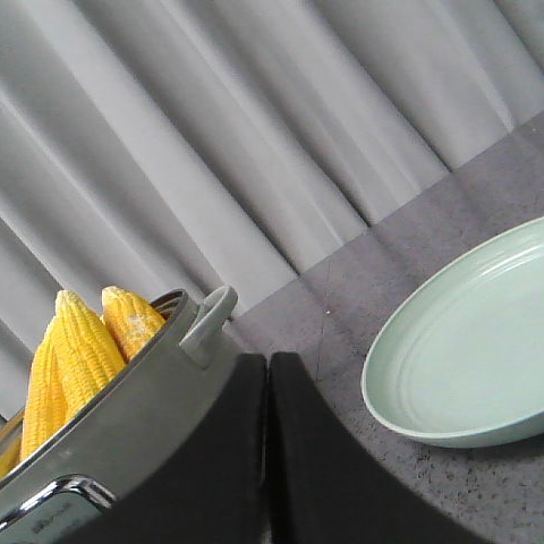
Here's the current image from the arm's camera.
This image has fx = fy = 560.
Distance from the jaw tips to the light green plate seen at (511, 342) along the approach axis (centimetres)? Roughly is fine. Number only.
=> 19
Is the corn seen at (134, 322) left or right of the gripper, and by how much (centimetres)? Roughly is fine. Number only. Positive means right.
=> -11
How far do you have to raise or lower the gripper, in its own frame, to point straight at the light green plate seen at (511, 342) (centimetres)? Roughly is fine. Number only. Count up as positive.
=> -10
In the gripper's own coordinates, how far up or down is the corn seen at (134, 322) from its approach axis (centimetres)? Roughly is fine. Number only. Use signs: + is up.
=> -15
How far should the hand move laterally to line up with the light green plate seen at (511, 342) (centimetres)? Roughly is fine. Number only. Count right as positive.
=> 15
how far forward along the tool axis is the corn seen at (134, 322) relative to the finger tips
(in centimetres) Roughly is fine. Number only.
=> 31
